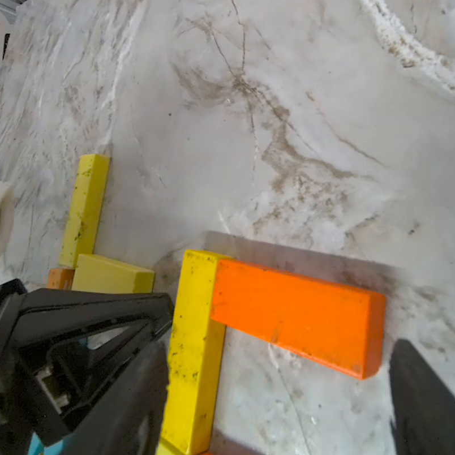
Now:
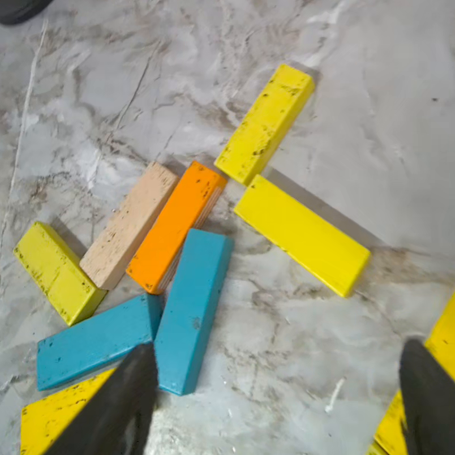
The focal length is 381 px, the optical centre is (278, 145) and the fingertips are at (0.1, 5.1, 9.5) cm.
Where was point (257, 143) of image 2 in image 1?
[76, 229]
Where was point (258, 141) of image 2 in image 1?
[76, 226]
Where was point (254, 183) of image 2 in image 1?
[78, 263]
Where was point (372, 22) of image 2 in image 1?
[131, 81]
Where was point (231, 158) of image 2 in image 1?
[65, 251]
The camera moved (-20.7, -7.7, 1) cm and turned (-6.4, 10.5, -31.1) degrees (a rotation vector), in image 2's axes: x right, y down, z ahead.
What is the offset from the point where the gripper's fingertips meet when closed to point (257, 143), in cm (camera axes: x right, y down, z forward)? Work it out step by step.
Same point in image 1: (76, 229)
Lens distortion: small
Without the rotation = (76, 229) rotated by (6.4, -10.5, 31.1) degrees = (-26, 45)
Parallax in x = -26 - 257 = -283 px
Pixels from centre = -26 - 278 = -304 px
Depth = (focal length · move right - pixels from centre · move ahead) / parallax = (381 · (-20.7) - (-304) · 1) / (-283) = (-7886.7 - (-304)) / (-283) = -7582.7 / (-283) = 26.8 cm
Right of the camera = (x - centre x) · depth / focal length = (257 - 278) · 26.8 / 381 = -1.5 cm
Down from the camera = (y - centre y) · depth / focal length = (143 - 145) · 26.8 / 381 = -0.1 cm
From the fingertips = (right, down, depth) - fingertips = (-1.5, -0.1, 26.8) - (0.1, 5.1, 9.5) = (-1.6, -5.2, 17.3) cm
Between the fingers? no
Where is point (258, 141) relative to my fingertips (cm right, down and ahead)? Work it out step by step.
Same point in image 1: (76, 226)
Lens distortion: small
Without the rotation = (76, 226) rotated by (6.4, -10.5, 31.1) degrees = (-24, 42)
Parallax in x = -24 - 258 = -282 px
Pixels from centre = -24 - 278 = -302 px
Depth = (focal length · move right - pixels from centre · move ahead) / parallax = (381 · (-20.7) - (-302) · 1) / (-282) = (-7886.7 - (-302)) / (-282) = -7584.7 / (-282) = 26.9 cm
Right of the camera = (x - centre x) · depth / focal length = (258 - 278) · 26.9 / 381 = -1.4 cm
Down from the camera = (y - centre y) · depth / focal length = (141 - 145) · 26.9 / 381 = -0.3 cm
From the fingertips = (right, down, depth) - fingertips = (-1.4, -0.3, 26.9) - (0.1, 5.1, 9.5) = (-1.5, -5.4, 17.4) cm
Between the fingers? no
